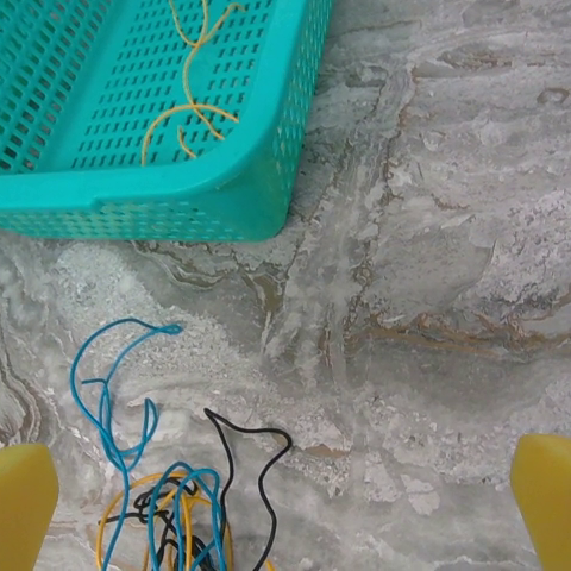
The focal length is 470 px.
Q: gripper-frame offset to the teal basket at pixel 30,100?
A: 18.0 centimeters to the left; 5.1 centimeters up; 29.1 centimeters forward.
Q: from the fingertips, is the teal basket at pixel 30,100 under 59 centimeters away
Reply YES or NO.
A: YES.
